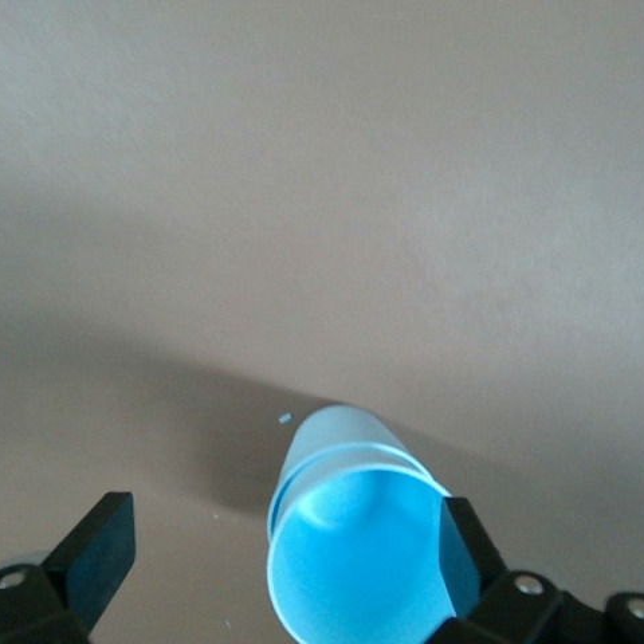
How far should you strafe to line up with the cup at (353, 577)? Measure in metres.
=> right: 0.025
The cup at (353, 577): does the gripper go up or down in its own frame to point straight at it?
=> down
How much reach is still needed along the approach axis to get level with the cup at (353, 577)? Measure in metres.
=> 0.068
